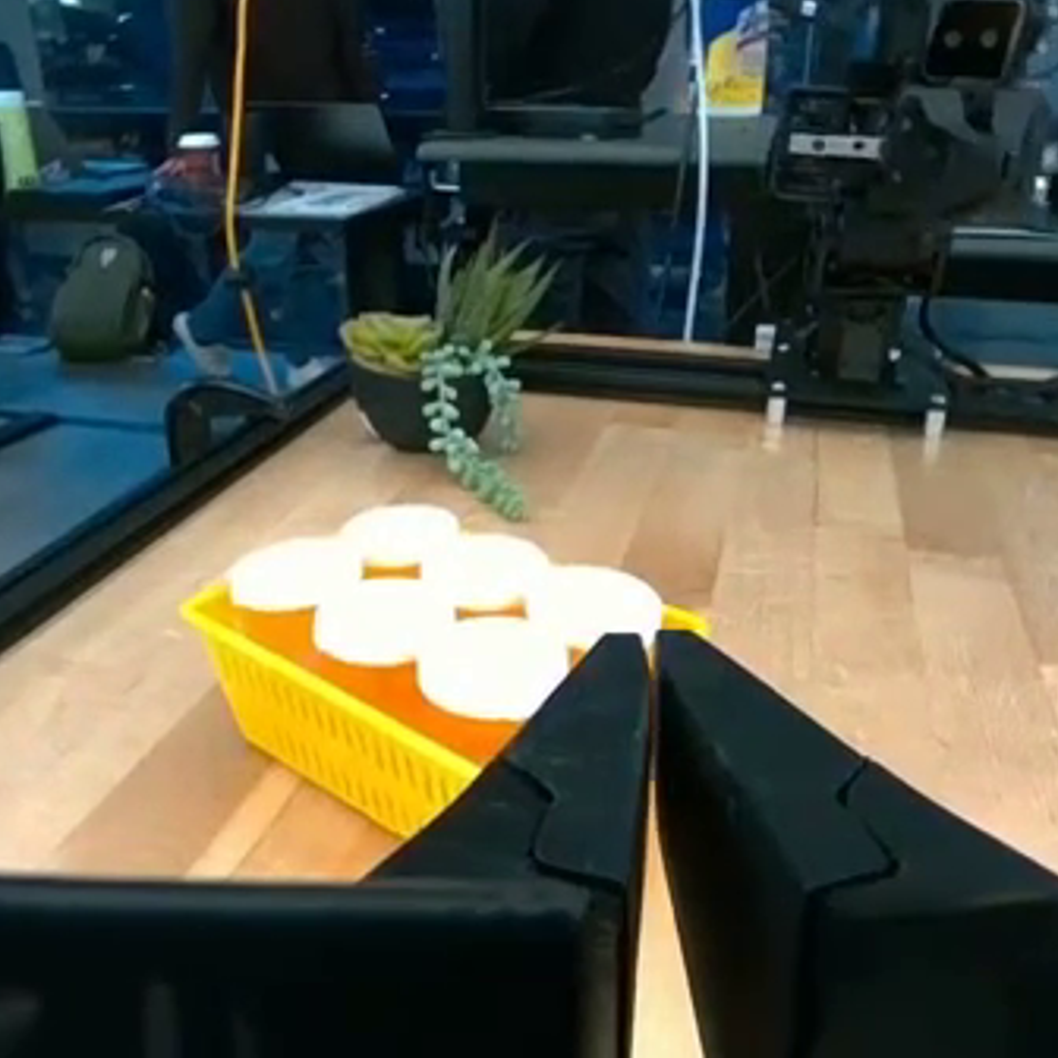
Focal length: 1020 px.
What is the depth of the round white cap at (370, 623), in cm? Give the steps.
Actual size ≈ 4.3 cm
Edge pixels: (316, 623), (448, 623)
Apparent size = 448 − 316 = 132 px
Depth = focal length × actual size ÷ apparent size = 1020 × 4.3 ÷ 132 = 33.2 cm
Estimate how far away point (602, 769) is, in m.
0.073
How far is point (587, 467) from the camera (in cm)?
63.4
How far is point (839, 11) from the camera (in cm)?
61.6
